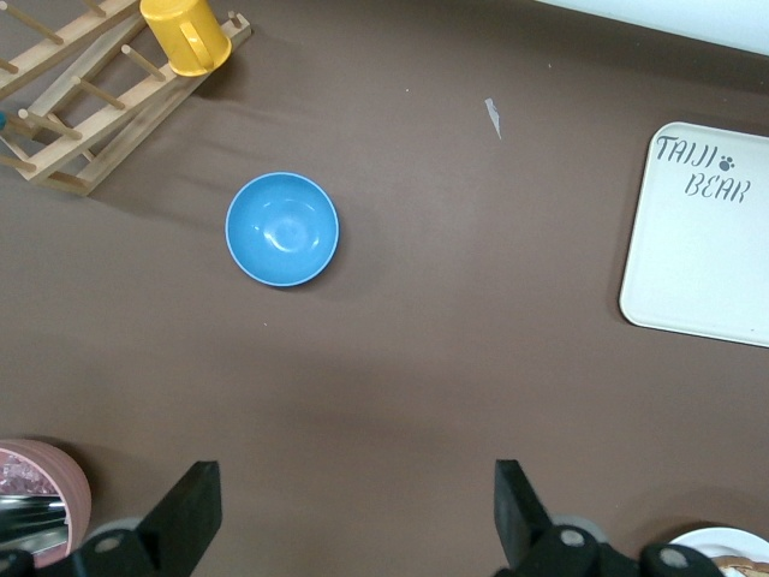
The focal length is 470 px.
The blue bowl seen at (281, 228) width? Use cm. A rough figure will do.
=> I'd put it at 13 cm.
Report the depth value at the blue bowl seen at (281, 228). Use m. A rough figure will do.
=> 0.59 m from the camera.
